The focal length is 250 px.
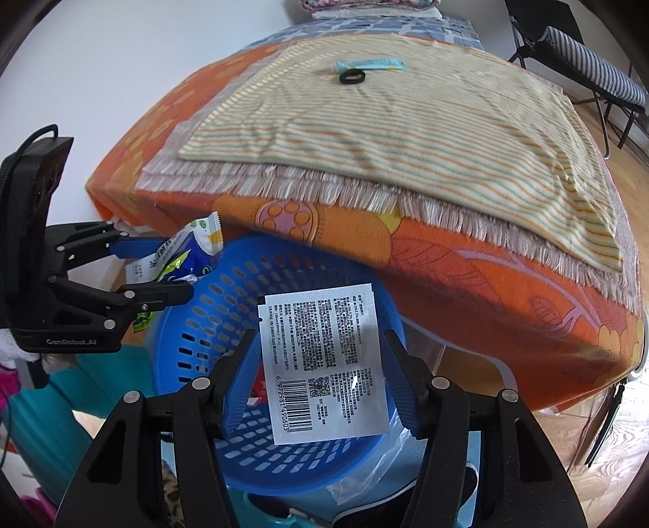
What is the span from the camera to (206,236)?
0.164 metres

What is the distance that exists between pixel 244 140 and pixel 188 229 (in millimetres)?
132

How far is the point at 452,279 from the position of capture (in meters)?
0.140

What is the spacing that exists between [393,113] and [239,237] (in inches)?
7.98

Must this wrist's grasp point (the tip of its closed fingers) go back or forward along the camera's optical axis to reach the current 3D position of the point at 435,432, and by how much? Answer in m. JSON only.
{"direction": "back", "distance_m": 0.077}

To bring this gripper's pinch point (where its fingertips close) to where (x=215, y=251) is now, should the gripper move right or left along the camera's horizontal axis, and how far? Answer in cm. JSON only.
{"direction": "left", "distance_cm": 7.1}

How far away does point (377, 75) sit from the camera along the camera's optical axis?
25.4cm

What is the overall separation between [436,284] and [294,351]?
95 mm

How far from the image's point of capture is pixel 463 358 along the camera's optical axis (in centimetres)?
36.4

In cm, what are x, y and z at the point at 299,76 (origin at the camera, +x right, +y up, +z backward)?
(-3.0, 28.7, -29.1)

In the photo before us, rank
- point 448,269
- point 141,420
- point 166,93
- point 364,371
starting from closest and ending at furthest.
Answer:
point 141,420
point 364,371
point 448,269
point 166,93

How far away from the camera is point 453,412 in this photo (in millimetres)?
57

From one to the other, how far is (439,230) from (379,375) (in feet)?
0.339

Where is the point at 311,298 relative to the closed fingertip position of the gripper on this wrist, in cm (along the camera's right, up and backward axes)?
(-0.5, 2.1, -0.3)

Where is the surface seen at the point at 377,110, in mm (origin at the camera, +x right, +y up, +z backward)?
(59, 161, -211)

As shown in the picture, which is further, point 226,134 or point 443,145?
point 226,134

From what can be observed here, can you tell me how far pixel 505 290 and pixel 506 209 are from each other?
0.205 feet

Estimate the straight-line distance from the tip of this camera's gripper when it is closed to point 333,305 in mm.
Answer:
19

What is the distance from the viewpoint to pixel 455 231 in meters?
0.152

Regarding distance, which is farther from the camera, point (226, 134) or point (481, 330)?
point (226, 134)

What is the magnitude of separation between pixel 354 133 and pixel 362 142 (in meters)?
0.017

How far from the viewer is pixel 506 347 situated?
0.195 metres

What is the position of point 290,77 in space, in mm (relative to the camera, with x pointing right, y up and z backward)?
(-43, 288, -292)

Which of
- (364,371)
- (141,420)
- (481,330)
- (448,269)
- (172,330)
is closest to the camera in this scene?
(141,420)

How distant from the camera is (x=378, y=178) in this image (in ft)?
0.574

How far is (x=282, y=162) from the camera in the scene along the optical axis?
0.679 feet

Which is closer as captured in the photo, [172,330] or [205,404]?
[205,404]
